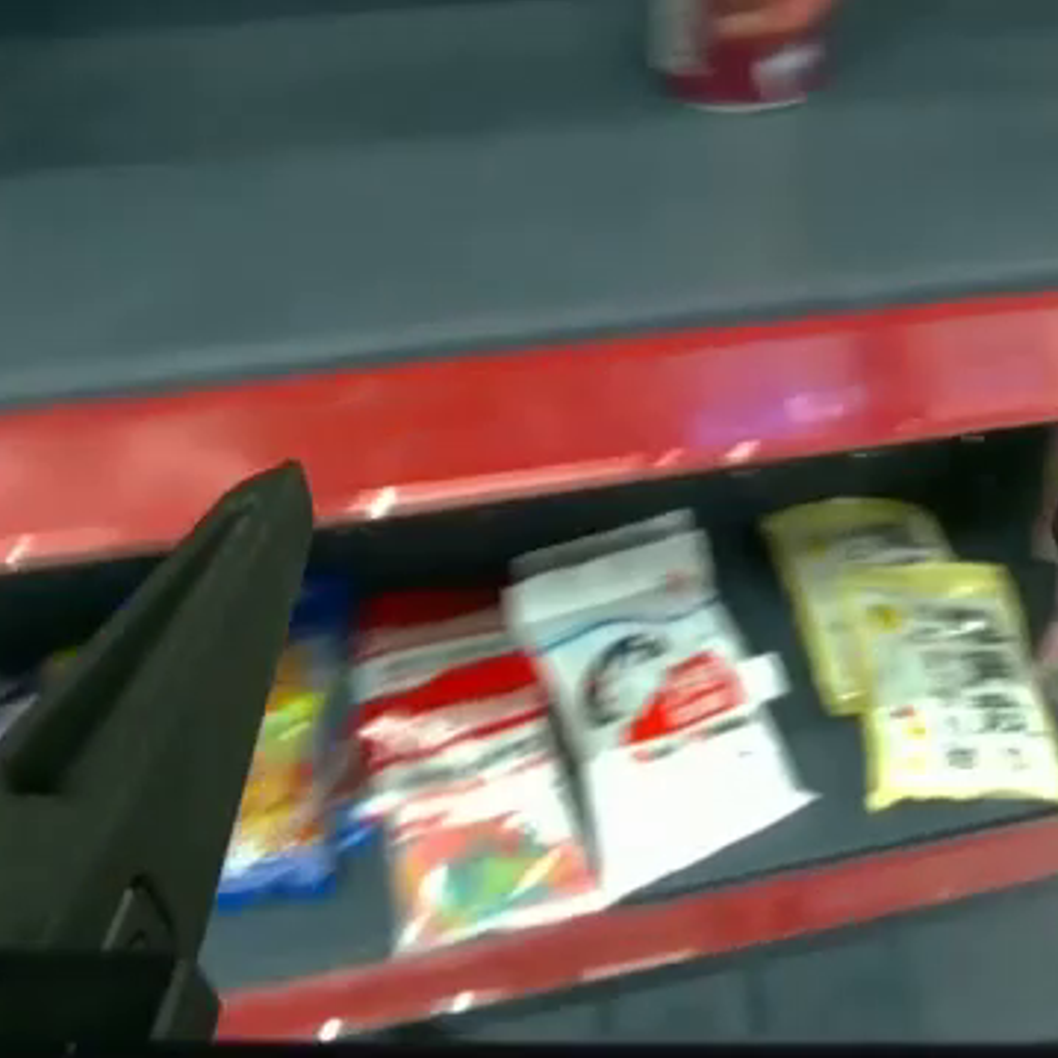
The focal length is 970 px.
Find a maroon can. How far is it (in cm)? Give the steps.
Location: (732, 81)
Edge pixels: (652, 54), (823, 54)
Size in the image = 823 − 652 = 171 px
Real size ≈ 6.9 cm
Depth = focal length × real size / size in the image = 970 × 6.9 / 171 = 39.1 cm
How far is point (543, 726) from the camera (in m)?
0.612
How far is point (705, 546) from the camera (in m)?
0.773
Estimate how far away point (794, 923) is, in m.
0.619
